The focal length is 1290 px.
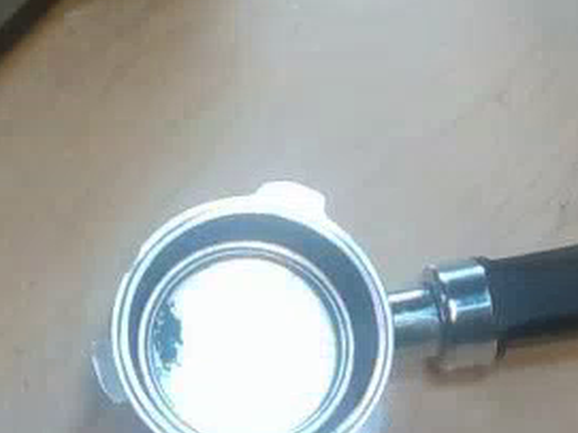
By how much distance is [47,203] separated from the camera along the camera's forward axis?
330 millimetres

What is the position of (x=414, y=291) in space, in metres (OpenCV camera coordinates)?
(0.030, 0.017, 0.305)

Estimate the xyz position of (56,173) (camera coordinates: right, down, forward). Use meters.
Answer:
(-0.059, -0.010, 0.335)

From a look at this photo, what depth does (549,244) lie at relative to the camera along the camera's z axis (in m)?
0.343

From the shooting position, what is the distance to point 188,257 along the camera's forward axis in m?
0.297

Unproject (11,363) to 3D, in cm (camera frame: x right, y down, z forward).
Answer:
(-6.4, 3.4, 30.3)

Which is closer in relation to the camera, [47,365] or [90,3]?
[47,365]

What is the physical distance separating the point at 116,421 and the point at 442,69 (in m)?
0.143

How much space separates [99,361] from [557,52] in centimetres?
17.4

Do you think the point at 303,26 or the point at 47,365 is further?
the point at 303,26

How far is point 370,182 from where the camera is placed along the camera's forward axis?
13.66 inches

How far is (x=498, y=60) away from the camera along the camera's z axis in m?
0.378

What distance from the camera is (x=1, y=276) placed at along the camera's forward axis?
31.6 cm

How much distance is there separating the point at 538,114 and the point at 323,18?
0.220 ft

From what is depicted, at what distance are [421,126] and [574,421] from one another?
9.5cm

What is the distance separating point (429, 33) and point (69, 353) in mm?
145

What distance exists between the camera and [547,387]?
31.7cm

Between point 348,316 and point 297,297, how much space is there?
0.018 metres

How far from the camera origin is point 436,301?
0.988 feet

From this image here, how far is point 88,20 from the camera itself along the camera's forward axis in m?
0.366

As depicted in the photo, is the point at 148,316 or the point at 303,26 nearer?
the point at 148,316
